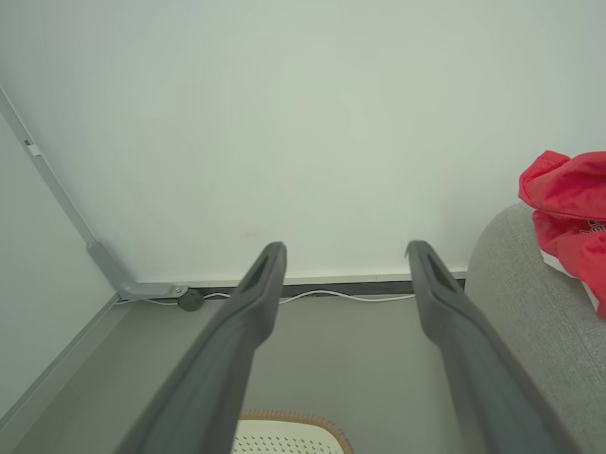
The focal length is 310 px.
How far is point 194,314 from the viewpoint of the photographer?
0.760 meters

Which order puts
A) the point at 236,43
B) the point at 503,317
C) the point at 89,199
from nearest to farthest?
the point at 503,317
the point at 236,43
the point at 89,199

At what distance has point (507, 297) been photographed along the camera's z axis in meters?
0.289

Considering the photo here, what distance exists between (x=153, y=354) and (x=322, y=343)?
36.3 centimetres

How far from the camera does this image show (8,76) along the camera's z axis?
0.582 metres

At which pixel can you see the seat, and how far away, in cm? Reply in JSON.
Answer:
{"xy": [594, 372], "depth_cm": 18.4}

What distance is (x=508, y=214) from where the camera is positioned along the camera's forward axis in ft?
1.179

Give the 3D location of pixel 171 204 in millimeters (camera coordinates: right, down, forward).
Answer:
(-266, -46, 668)

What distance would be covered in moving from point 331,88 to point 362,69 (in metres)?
0.054

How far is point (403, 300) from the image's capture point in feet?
2.098

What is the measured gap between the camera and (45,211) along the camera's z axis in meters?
0.658

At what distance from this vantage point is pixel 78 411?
0.608 metres

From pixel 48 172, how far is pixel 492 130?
831mm

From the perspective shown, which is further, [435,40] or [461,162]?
[461,162]

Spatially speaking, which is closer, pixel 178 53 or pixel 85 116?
pixel 178 53

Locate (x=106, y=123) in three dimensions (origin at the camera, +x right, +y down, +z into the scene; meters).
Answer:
(-0.353, -0.188, 0.594)

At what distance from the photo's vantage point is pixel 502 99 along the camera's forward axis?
424 mm

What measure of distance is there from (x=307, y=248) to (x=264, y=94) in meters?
0.306
